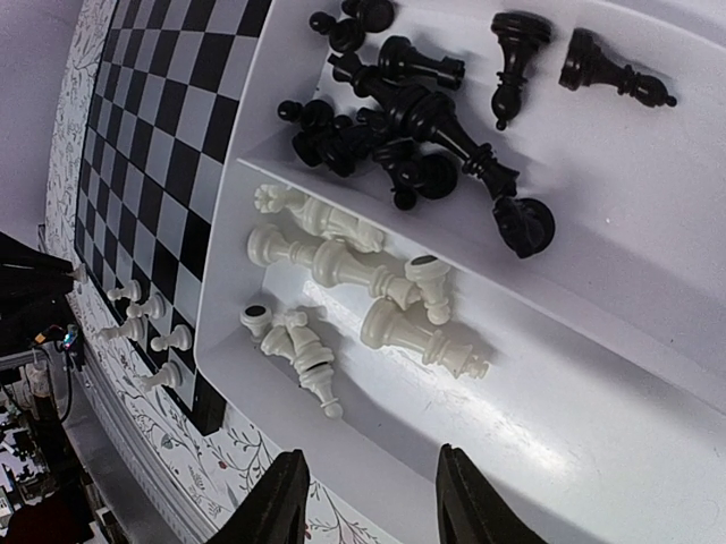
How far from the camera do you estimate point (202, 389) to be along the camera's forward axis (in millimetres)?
213

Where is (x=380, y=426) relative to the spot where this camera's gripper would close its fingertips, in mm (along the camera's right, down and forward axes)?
(5, 17, 67)

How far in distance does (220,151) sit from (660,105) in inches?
7.14

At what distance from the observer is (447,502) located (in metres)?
0.081

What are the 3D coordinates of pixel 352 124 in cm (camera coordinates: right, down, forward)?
(-0.5, -5.7, 14.4)

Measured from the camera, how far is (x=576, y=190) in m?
0.106

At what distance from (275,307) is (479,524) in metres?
0.144

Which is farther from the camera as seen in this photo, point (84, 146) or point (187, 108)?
point (84, 146)

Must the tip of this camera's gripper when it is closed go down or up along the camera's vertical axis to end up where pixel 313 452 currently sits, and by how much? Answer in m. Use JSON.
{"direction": "down", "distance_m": 0.024}

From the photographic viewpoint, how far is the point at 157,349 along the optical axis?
0.194 m

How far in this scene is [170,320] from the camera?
222 mm

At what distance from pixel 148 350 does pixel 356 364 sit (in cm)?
17.9

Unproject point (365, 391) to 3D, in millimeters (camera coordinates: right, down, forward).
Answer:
(0, 53, 162)

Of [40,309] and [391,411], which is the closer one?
[391,411]

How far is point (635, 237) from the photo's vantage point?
9.8 centimetres

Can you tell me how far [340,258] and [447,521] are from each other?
0.097 metres

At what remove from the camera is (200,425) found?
22.4 centimetres

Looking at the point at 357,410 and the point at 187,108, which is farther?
the point at 187,108

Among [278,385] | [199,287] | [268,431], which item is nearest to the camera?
[268,431]

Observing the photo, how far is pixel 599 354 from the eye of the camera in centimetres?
10.8

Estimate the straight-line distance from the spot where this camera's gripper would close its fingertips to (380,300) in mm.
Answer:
62

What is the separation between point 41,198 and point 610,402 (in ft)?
2.663

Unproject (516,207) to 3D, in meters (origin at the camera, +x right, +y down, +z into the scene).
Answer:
(0.039, -0.016, 0.094)

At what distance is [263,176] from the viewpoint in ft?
0.512

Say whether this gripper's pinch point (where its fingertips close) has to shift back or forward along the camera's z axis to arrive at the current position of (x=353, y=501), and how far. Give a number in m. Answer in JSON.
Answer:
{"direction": "forward", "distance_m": 0.038}

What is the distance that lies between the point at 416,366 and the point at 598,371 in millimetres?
68

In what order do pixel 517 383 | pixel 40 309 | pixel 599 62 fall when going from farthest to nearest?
pixel 40 309 → pixel 517 383 → pixel 599 62
